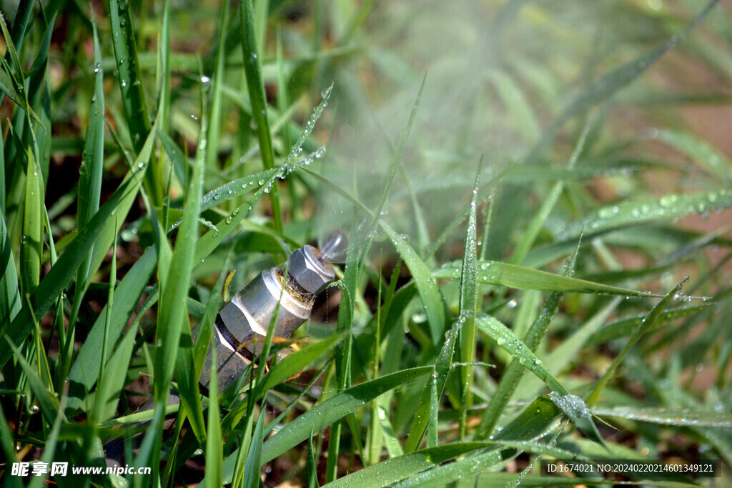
The straight-line distance between the metal sprinkler nozzle at (261, 311) and the green grass blade at (178, 286) is 1.2 inches.
The straight-line distance between the blade of grass with dew at (91, 161) and the hexagonal nut on nozzle at (310, 269) is 3.5 inches.
The straight-line distance between the spot at (233, 313) and the spot at (544, 280) is 4.3 inches.
The straight-line distance between the spot at (182, 276) and the spot at (9, 308) is 2.7 inches.
The hexagonal nut on nozzle at (310, 269) lies at roughly 8.5 inches from the camera.
From where the picture was taken, the green grass blade at (178, 286) is about 7.7 inches away.
Of the blade of grass with dew at (91, 161) and the spot at (182, 276), the camera is farther from the blade of grass with dew at (91, 161).
